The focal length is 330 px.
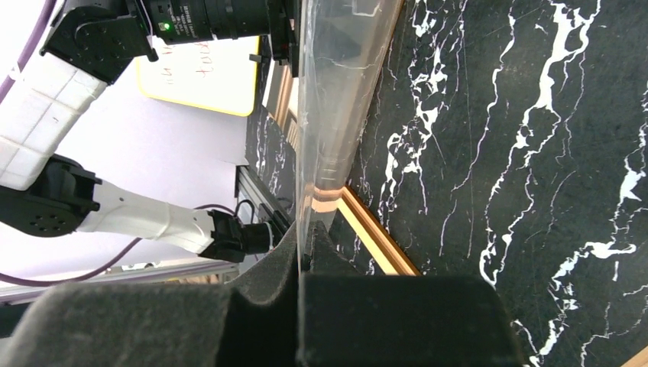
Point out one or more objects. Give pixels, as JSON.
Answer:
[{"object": "sheet", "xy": [336, 92]}]

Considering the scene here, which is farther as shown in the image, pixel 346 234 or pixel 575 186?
pixel 346 234

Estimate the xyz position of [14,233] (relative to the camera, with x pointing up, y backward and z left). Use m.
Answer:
(-0.105, -0.738, 0.697)

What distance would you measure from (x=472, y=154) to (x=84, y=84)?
0.361 meters

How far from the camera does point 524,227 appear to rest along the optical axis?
0.740 ft

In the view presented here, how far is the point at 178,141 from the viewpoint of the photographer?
0.825 metres

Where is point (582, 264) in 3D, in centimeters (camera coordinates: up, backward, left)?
(-4.6, -19.5, -15.4)

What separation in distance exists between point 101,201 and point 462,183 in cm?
45.3

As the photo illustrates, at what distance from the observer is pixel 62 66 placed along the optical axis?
0.989 ft

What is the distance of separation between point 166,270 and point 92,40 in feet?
2.080

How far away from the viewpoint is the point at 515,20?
0.741ft

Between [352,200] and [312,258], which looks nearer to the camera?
[312,258]

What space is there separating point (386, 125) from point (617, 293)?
0.766ft

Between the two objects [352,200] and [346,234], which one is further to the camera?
[346,234]

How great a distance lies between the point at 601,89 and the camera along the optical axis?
0.606 ft

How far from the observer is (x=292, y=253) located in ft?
0.327

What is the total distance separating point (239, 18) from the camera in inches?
12.53

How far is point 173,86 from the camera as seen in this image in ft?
2.379
